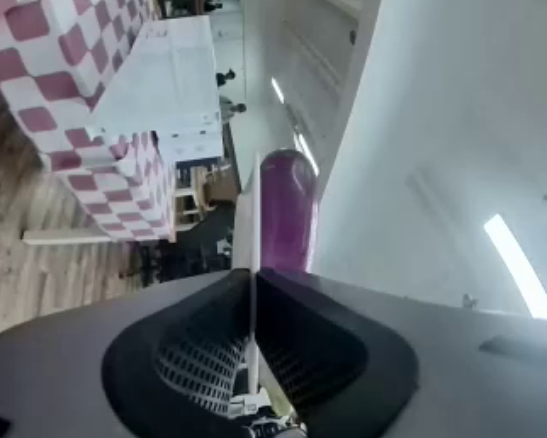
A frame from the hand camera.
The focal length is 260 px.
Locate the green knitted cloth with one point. I'd need a view that shows the green knitted cloth, and this one doesn't.
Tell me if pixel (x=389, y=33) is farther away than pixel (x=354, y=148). No.
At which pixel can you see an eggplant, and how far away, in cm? (x=284, y=204), 15.2 cm
